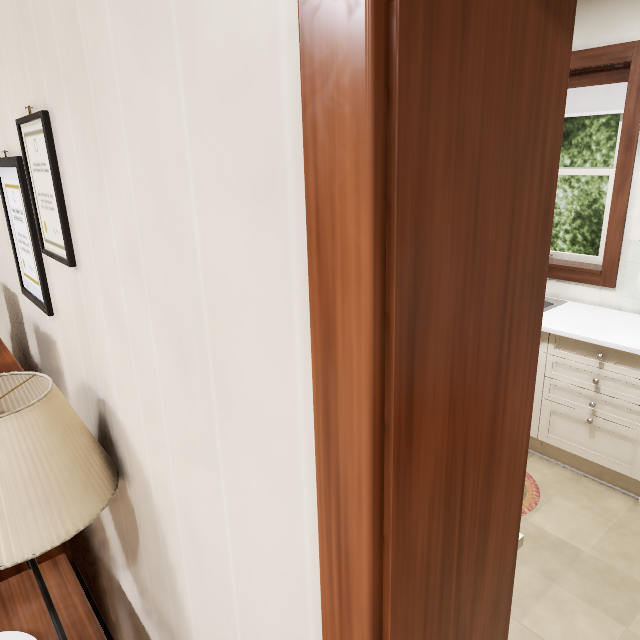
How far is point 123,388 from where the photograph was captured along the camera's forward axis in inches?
42.39

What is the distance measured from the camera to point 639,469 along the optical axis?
2799 millimetres

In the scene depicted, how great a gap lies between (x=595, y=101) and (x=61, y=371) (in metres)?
3.318

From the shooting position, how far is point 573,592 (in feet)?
7.562

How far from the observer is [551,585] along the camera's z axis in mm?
2345

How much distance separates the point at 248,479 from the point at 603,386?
2.742 m

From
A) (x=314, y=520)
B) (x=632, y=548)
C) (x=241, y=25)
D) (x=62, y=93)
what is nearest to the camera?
(x=241, y=25)

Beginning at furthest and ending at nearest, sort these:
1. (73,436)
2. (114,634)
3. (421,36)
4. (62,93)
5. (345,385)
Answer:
(114,634) > (73,436) > (62,93) > (345,385) > (421,36)

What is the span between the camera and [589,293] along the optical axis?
11.060ft

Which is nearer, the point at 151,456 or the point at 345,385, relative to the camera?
the point at 345,385

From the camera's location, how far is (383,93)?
14.30 inches

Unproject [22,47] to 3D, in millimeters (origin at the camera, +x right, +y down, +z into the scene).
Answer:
(-639, -585, 1099)

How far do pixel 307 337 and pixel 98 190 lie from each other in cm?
61.0

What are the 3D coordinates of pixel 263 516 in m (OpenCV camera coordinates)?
(-0.076, 0.264, 0.688)

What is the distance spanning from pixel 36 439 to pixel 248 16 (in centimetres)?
93.4

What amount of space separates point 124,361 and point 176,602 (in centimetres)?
55.3

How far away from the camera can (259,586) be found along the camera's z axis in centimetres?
75.1

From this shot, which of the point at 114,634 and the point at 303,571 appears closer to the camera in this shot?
the point at 303,571

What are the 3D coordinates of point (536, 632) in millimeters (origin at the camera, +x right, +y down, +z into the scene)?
(897, 1295, 2121)

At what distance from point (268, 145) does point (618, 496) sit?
126.72 inches

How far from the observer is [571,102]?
3.267 meters

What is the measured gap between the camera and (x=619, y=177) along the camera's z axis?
3.064 m

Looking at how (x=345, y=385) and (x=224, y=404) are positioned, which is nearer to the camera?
(x=345, y=385)
